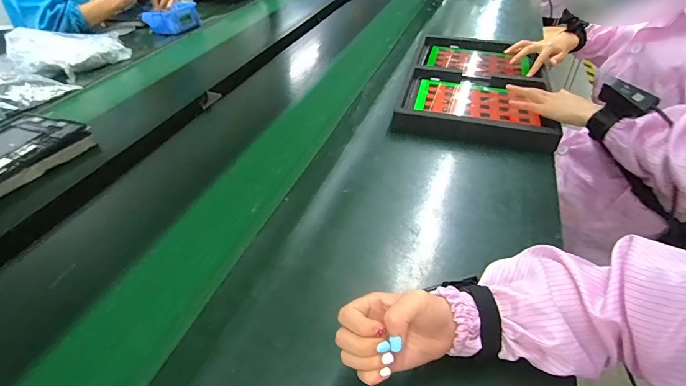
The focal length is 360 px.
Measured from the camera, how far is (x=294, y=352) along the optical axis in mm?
377

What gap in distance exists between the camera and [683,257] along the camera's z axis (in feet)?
1.07

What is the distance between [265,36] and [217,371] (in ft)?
4.54

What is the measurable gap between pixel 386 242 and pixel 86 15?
47.21 inches

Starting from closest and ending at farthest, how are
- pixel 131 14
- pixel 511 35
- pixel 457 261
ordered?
pixel 457 261, pixel 511 35, pixel 131 14

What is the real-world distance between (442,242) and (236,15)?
119.7cm

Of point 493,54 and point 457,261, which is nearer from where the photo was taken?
point 457,261

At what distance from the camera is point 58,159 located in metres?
0.63

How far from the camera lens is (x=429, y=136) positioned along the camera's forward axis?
68.1 centimetres

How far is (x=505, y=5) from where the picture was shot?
4.098 feet

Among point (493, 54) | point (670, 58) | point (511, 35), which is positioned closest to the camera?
point (670, 58)

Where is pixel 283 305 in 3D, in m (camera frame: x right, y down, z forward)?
(-0.067, 0.126, 0.410)

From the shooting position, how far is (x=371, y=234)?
50.2 cm

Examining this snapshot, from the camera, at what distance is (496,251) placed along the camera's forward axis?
47.6 cm

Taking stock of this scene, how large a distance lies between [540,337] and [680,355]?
0.10m

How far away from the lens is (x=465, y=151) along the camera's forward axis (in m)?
0.65

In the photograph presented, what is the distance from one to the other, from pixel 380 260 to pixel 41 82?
2.834 ft

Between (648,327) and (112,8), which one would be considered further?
(112,8)

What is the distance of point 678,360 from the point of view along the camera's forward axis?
0.948 ft

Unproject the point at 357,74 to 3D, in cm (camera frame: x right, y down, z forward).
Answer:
(3.5, -28.5, 86.9)

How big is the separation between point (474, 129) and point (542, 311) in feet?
1.31

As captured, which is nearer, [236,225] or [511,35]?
[236,225]

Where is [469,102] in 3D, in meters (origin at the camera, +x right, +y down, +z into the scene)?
(0.258, -0.186, 0.739)
